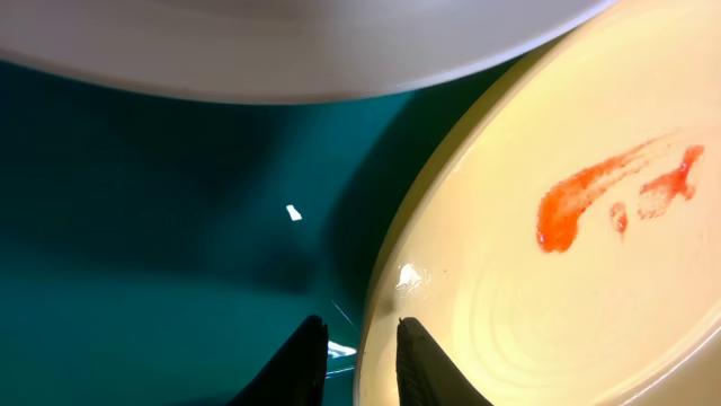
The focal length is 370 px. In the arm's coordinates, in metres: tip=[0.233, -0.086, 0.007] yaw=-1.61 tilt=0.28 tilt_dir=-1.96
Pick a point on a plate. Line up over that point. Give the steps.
Plate: pixel (549, 258)
Where the gripper would land: (344, 289)
Gap right in the image ≈ 0.070 m
Gap up in the image ≈ -0.001 m
Image right, in the arm's axes = (cos(yaw), sin(yaw)) = (cos(-1.61), sin(-1.61)) = (-0.039, -0.999)
Image up, in the arm's axes = (-sin(yaw), cos(yaw)) = (0.999, -0.039)
Move = gap right · image right + gap up · image up = 0.070 · (-0.039, -0.999) + (-0.001) · (0.999, -0.039) = (-0.004, -0.070) m
Goal = tip + move = (0.233, -0.086) + (-0.004, -0.070) = (0.229, -0.156) m
Distance to move = √((-0.004)² + (-0.070)²) = 0.070 m
Lined up before moving (within 0.02 m)? 0.070 ≥ 0.02, so no
